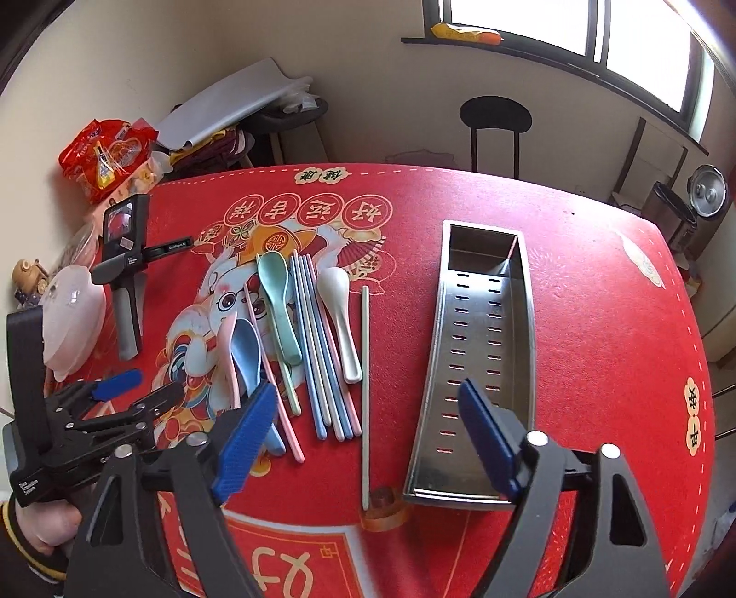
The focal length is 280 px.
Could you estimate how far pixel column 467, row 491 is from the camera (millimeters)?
196 millimeters
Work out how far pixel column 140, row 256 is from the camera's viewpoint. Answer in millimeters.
284 millimeters
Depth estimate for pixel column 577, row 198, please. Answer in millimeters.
387 millimeters
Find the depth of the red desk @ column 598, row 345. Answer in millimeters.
247 millimeters
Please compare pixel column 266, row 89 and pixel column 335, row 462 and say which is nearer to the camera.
pixel column 335, row 462
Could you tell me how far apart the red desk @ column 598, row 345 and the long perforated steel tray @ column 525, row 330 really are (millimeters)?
123 millimeters
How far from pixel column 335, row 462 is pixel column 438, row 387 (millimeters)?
117 millimeters
